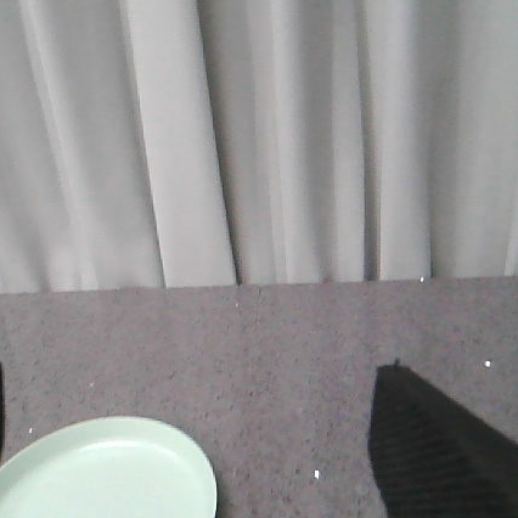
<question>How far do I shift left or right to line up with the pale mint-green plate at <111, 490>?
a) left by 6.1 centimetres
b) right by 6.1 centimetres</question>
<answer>a</answer>
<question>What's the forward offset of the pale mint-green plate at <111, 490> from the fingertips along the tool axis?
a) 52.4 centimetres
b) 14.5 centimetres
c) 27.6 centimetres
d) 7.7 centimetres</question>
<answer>c</answer>
